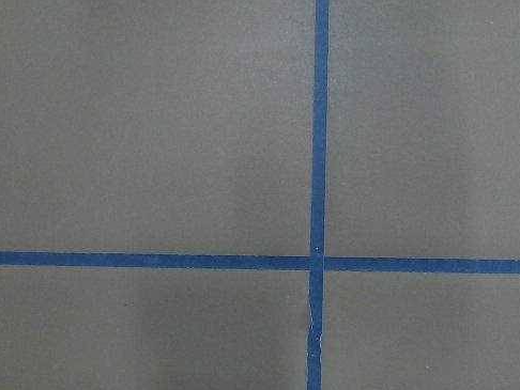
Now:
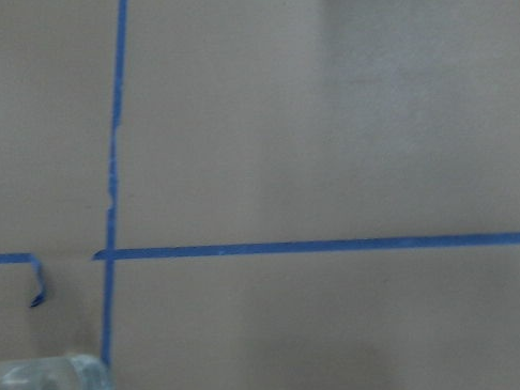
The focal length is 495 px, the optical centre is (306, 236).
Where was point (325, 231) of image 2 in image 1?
[62, 240]
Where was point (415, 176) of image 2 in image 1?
[171, 184]
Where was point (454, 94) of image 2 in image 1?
[224, 91]
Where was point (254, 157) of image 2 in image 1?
out of view
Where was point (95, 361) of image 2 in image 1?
out of view
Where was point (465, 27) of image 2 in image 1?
[246, 13]
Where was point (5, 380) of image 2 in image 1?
out of view
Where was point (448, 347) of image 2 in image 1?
[187, 384]
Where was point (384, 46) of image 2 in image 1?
[152, 25]
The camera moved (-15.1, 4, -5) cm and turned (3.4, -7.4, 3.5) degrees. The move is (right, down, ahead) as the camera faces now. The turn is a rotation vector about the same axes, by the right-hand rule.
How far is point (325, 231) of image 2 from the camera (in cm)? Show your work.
In image 1: (62, 240)
Lens distortion: small
Corrected for the turn = (62, 240) rotated by (-3.4, 7.4, -3.5) degrees = (138, 281)
Disparity in x = 138 − 325 = -187 px
Pixels from centre = 138 − 306 = -168 px
Depth = (focal length × move right − pixels from centre × move ahead) / disparity = (495 × (-15.1) − (-168) × (-5)) / (-187) = (-7474.5 − 840) / (-187) = -8314.5 / (-187) = 44.5 cm
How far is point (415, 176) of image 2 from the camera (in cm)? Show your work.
In image 1: (171, 184)
Lens distortion: small
Corrected for the turn = (171, 184) rotated by (-3.4, 7.4, -3.5) degrees = (236, 221)
Disparity in x = 236 − 415 = -179 px
Pixels from centre = 236 − 306 = -70 px
Depth = (focal length × move right − pixels from centre × move ahead) / disparity = (495 × (-15.1) − (-70) × (-5)) / (-179) = (-7474.5 − 350) / (-179) = -7824.5 / (-179) = 43.7 cm
